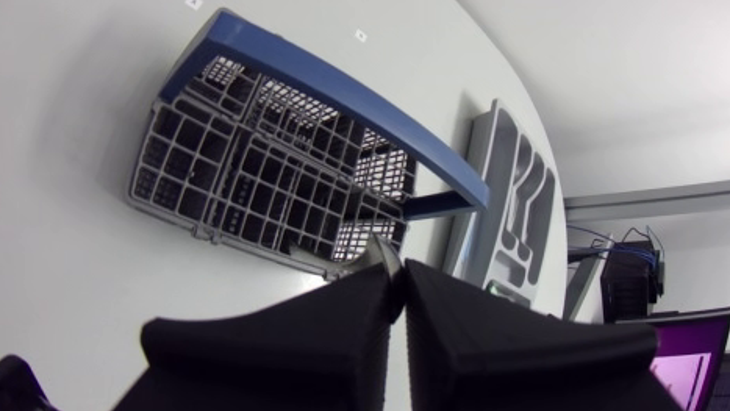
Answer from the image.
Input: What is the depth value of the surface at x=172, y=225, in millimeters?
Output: 293 mm.
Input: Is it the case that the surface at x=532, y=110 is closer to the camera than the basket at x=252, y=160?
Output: Nope.
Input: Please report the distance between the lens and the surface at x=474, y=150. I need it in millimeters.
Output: The camera is 557 mm from the surface at x=474, y=150.
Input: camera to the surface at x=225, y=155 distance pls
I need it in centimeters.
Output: Roughly 22.2 cm from the viewpoint.
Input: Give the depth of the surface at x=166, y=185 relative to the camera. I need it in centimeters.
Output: It's 19.4 cm away.
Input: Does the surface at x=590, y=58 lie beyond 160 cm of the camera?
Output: Nope.
